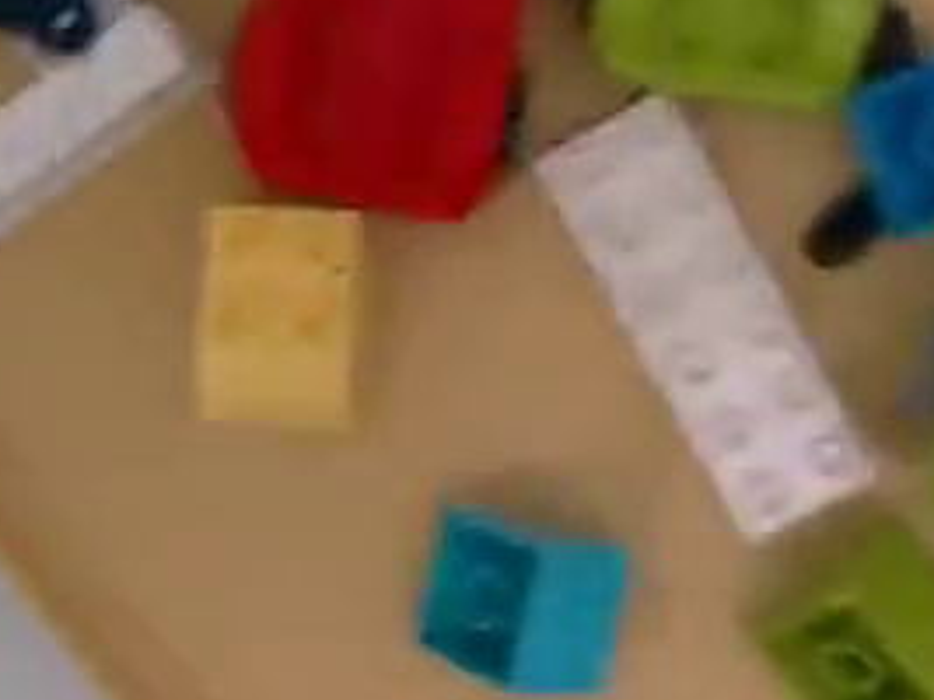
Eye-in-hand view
Does the pale yellow block at (x=285, y=316) measure over 6 centimeters across?
a) No b) Yes
Answer: a
If the camera stays put, does the pale yellow block at (x=285, y=316) need to go right or left to end up horizontally centred?
a) right b) left
Answer: a
